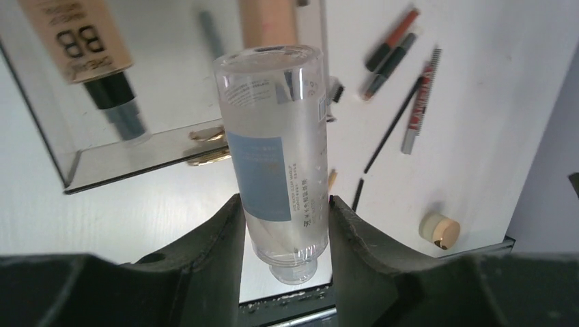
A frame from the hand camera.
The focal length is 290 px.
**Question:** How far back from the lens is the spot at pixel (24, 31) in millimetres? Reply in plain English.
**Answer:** About 217 mm from the camera.

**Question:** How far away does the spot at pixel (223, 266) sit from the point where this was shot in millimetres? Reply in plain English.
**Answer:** About 93 mm.

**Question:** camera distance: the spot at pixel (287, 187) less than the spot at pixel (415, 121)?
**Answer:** Yes.

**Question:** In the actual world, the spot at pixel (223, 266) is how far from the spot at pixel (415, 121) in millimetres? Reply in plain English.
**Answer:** I get 421 mm.

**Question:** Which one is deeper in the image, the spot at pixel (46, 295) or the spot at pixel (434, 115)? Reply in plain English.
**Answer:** The spot at pixel (434, 115), I'd say.

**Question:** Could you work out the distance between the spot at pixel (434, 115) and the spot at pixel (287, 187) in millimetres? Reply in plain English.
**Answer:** Close to 443 mm.

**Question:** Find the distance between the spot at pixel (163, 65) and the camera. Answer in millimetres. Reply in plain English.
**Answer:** Roughly 267 mm from the viewpoint.

